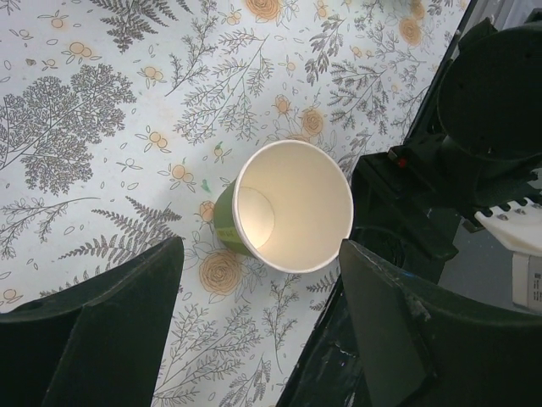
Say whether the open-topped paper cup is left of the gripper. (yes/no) No.
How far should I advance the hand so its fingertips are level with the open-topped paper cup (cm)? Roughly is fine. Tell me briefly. Still 11 centimeters.
